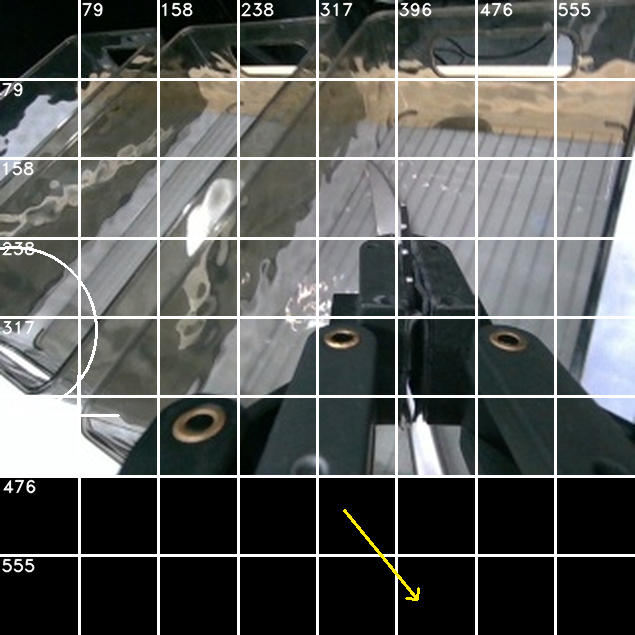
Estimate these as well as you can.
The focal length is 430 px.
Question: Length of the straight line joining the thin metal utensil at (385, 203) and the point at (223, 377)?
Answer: around 13.8 centimetres

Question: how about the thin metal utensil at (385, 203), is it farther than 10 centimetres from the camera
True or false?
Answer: true

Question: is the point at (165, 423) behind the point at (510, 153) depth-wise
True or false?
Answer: false

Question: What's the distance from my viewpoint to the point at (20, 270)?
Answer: around 32.5 centimetres

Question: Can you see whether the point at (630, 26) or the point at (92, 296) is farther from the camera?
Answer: the point at (92, 296)

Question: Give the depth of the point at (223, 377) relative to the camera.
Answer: around 24.1 centimetres

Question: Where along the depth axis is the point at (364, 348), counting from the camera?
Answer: around 6.6 centimetres

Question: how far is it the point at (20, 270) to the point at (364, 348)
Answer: around 33.8 centimetres

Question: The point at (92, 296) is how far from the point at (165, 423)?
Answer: around 30.2 centimetres

